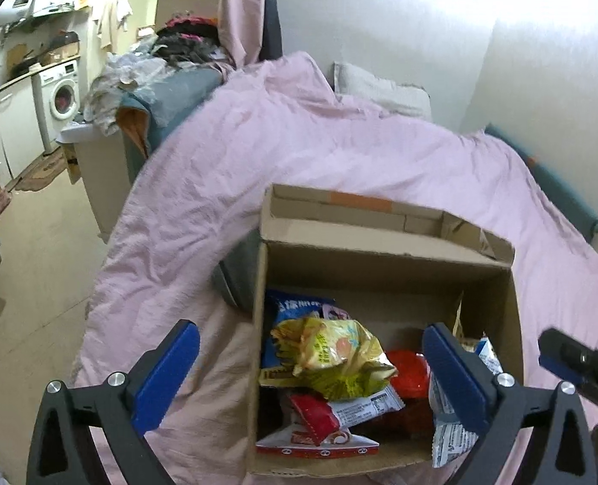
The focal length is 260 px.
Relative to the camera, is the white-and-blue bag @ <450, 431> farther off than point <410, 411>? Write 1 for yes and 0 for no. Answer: 0
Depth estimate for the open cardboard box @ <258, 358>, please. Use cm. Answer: 17.3 cm
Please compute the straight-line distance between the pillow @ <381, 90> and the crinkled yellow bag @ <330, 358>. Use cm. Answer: 150.5 cm
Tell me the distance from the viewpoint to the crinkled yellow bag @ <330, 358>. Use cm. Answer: 15.2 cm
